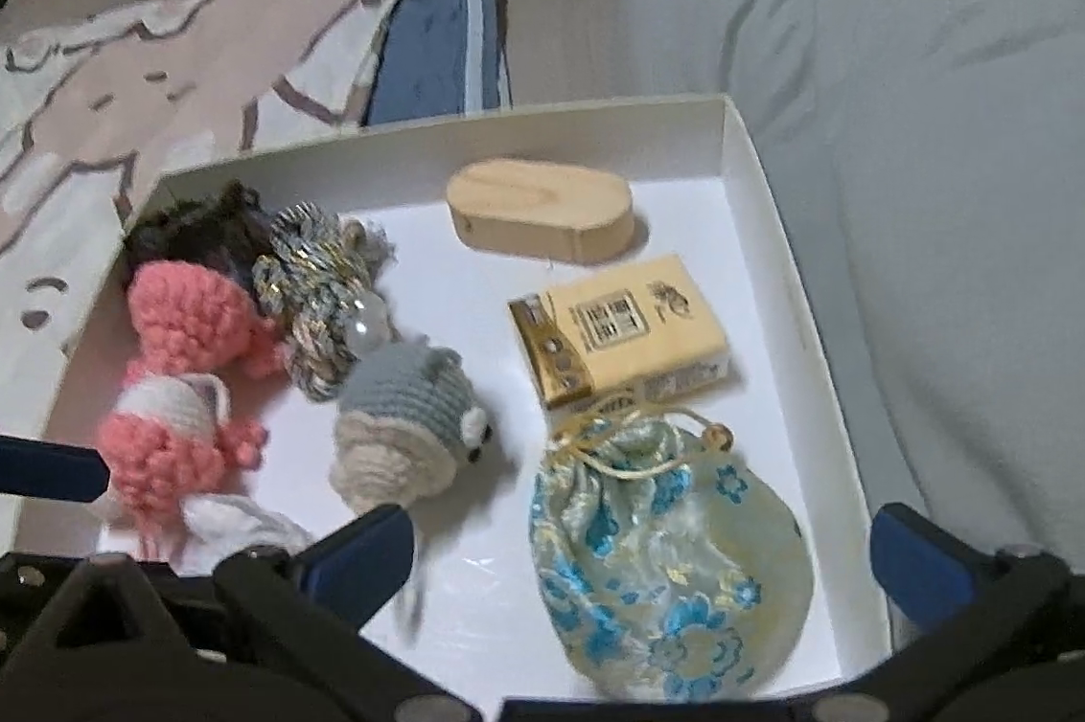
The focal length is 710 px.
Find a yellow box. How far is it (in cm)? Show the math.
Pixel: (634, 328)
Edge pixels: (531, 369), (711, 312)
Apparent span = sqrt((711 - 531)**2 + (369 - 312)**2) = 189 px
Real span ~ 7.3 cm
Depth = focal length * real span / apparent span = 710 * 7.3 / 189 = 27.4 cm
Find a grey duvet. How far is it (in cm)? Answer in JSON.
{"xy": [997, 17], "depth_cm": 24.5}
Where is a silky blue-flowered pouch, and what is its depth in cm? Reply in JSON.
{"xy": [672, 566], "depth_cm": 21.0}
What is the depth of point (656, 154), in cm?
35.7
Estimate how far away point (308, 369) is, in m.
0.278
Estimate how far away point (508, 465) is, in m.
0.267
